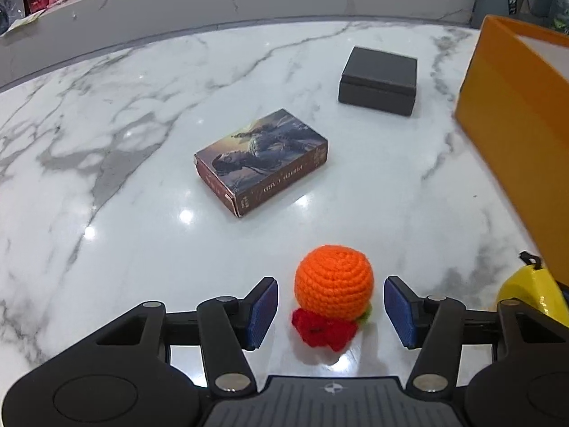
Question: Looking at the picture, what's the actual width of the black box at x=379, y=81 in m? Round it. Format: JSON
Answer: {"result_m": 0.07}

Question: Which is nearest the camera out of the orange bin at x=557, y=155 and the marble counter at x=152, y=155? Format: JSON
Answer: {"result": "orange bin"}

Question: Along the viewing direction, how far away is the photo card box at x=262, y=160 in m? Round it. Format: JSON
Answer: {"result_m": 0.23}

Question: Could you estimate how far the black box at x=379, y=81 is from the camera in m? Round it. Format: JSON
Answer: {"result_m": 0.30}

